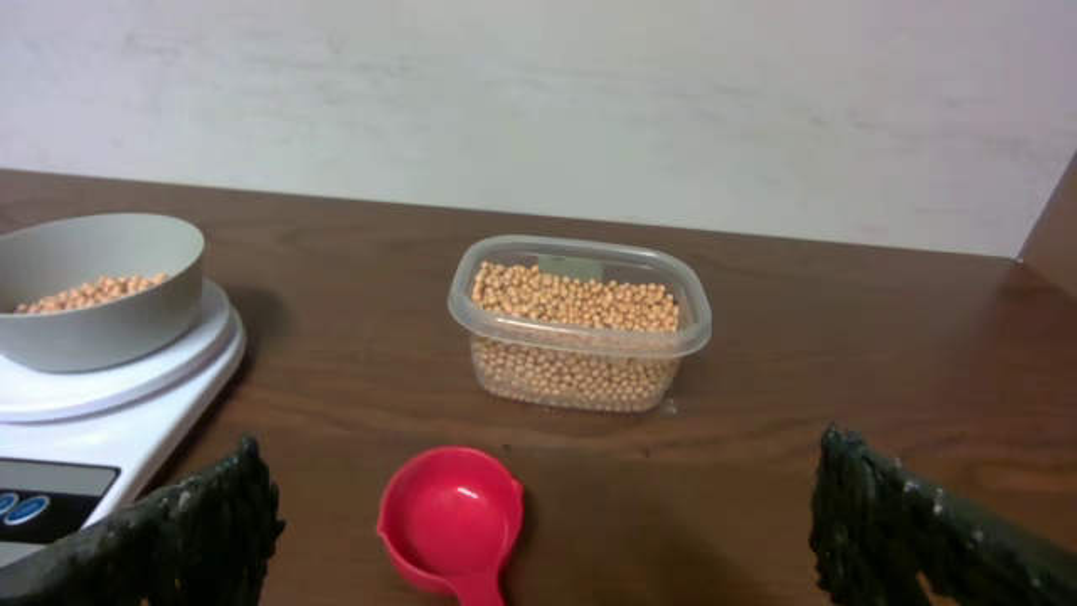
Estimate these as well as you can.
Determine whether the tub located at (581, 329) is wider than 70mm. Yes
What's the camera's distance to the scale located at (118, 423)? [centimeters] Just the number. 28.5
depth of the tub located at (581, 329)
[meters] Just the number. 0.302
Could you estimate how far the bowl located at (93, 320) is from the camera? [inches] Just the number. 10.4
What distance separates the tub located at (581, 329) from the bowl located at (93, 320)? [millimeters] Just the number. 244
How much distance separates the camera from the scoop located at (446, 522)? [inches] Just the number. 10.3
